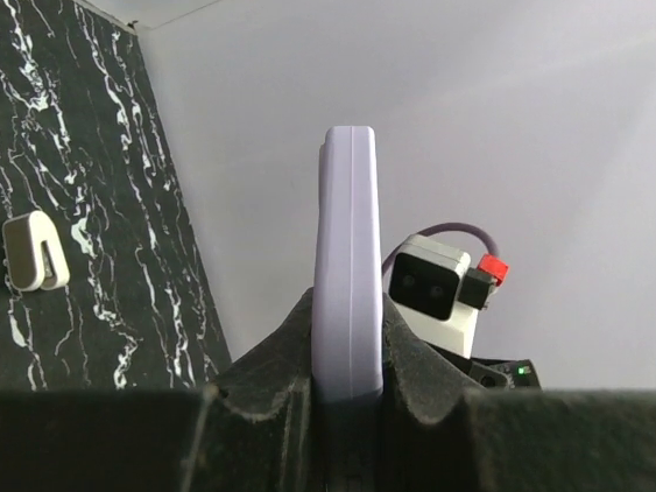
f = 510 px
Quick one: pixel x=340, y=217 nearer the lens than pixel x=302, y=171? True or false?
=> True
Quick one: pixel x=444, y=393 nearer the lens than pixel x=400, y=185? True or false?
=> True
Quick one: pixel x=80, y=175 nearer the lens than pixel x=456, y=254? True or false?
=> False
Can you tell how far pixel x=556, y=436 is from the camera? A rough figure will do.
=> Roughly 3 cm
